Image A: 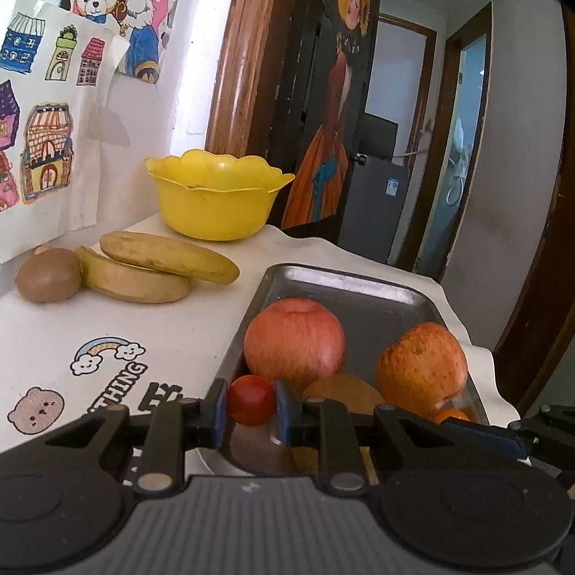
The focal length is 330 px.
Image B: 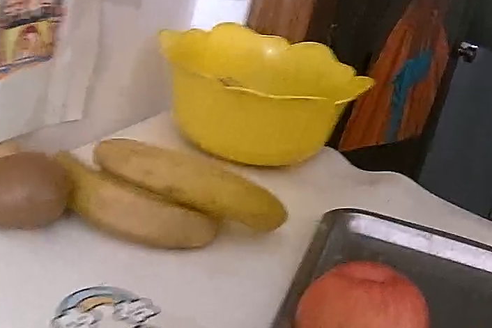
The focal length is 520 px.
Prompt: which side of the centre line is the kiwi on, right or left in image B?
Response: left

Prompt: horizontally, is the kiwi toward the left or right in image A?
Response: left

